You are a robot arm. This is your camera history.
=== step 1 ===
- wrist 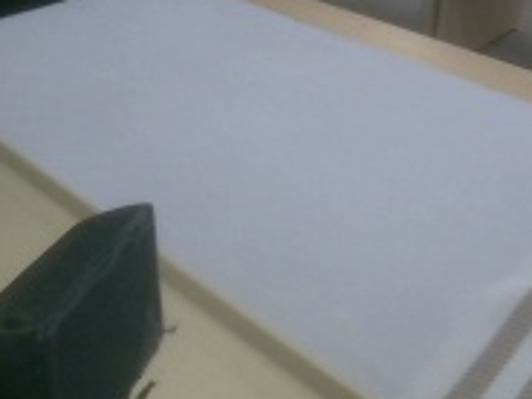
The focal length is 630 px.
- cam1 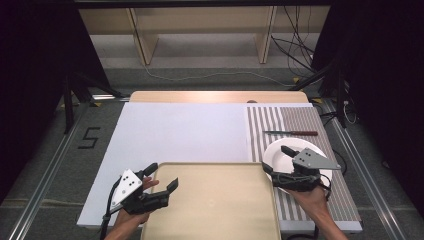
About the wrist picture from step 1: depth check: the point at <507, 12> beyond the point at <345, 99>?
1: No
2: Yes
2
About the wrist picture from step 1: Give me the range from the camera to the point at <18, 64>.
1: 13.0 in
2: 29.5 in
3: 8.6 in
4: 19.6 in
4
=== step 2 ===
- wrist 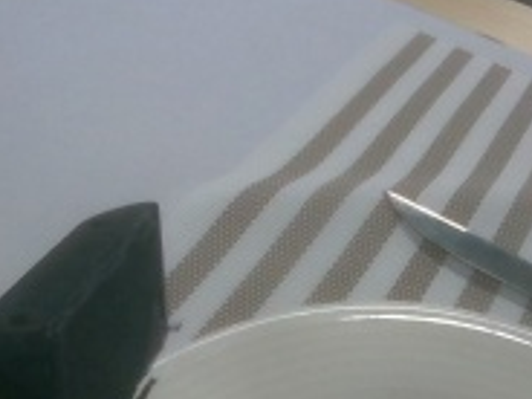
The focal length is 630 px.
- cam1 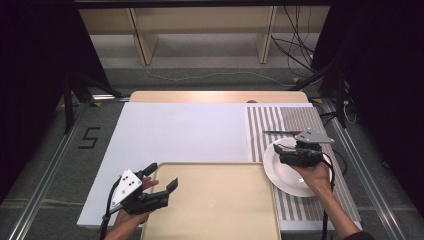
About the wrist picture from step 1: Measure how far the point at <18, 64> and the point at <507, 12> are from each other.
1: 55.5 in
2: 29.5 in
1
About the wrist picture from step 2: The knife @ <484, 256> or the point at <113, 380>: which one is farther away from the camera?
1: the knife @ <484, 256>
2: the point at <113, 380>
1
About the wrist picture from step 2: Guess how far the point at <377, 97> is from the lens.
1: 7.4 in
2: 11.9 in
2
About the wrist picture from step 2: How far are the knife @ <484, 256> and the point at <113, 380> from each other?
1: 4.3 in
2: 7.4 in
2
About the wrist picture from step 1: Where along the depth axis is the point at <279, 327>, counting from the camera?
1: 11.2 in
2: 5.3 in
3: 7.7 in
1
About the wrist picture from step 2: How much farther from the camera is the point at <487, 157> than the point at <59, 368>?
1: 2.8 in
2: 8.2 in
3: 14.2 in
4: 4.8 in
2
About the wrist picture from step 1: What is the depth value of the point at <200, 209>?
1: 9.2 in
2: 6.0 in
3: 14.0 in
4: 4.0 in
3
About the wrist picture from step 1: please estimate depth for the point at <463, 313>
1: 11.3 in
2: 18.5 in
1
